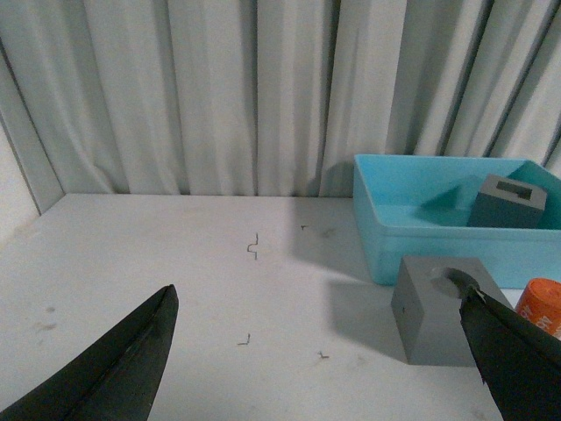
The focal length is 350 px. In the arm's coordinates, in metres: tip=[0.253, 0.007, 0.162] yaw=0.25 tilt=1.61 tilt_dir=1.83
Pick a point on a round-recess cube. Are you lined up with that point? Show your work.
Round-recess cube: pixel (438, 311)
Spot straight below the gripper: below the image
Offset right in the image ≈ 0.148 m
Offset up in the image ≈ 0.173 m
Image right, in the arm's axes = (cos(yaw), sin(yaw)) = (cos(0.25), sin(0.25)) = (0.969, 0.247)
Image up, in the arm's axes = (-sin(yaw), cos(yaw)) = (-0.247, 0.969)
Move = offset right × image right + offset up × image up = 0.148 × (0.969, 0.247) + 0.173 × (-0.247, 0.969) = (0.101, 0.204) m
New position = tip + move = (0.253, 0.007) + (0.101, 0.204) = (0.354, 0.211) m
Distance to move = √(0.101² + 0.204²) = 0.228 m
Lined up (within 0.02 m)? 0.228 ≥ 0.02, so no
